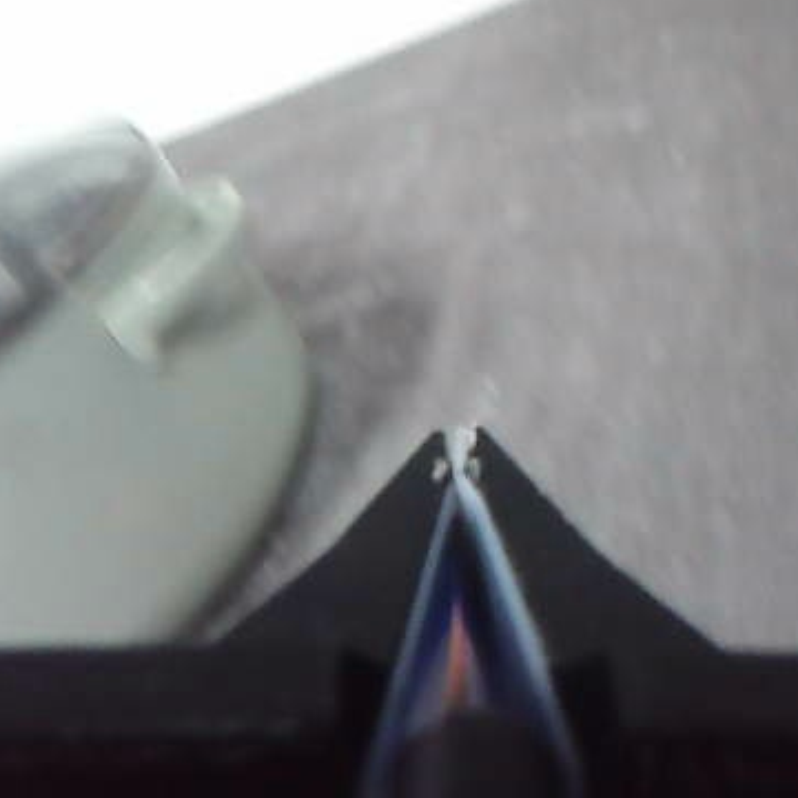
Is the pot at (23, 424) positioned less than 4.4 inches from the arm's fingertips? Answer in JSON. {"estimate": false}
